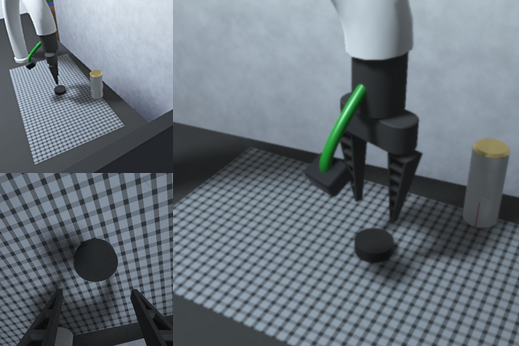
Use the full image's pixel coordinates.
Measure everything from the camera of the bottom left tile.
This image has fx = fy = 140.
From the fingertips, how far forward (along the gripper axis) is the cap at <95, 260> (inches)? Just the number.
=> 2
